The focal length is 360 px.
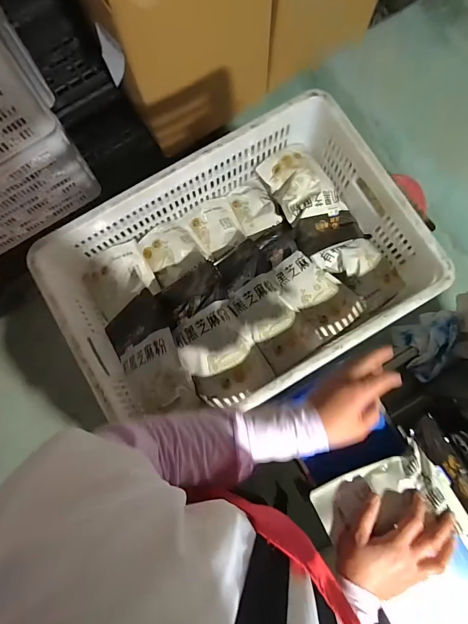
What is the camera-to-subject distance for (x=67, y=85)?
146.2 cm

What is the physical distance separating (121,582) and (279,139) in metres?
0.744

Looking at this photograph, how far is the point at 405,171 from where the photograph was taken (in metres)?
1.843

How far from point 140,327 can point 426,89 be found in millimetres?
1887

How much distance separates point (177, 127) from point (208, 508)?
4.140 ft

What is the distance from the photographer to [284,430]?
40.9cm

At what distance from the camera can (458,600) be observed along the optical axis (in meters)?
0.530

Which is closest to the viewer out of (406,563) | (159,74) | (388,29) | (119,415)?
(406,563)

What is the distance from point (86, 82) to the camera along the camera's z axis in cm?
143.4

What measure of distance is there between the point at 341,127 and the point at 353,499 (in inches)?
23.74

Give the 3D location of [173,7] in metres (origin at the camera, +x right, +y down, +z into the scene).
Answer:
(-0.150, -0.760, 0.911)

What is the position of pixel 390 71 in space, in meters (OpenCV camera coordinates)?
(0.763, -1.173, 1.777)

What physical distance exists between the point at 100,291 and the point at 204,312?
9.21 inches

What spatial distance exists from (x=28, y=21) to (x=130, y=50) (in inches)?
37.62

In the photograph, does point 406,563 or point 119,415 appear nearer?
point 406,563

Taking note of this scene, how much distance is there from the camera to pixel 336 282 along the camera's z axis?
697 millimetres

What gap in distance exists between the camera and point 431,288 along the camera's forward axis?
1.940 ft

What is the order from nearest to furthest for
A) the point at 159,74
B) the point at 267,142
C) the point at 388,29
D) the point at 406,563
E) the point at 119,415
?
the point at 406,563
the point at 119,415
the point at 267,142
the point at 159,74
the point at 388,29

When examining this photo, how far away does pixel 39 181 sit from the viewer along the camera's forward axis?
111.0 centimetres

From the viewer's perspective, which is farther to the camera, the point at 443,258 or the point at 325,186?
the point at 325,186

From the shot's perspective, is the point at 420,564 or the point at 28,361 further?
the point at 28,361

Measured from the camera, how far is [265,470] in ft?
2.296

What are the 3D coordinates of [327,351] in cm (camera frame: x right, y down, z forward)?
(14.9, 6.4, 58.0)
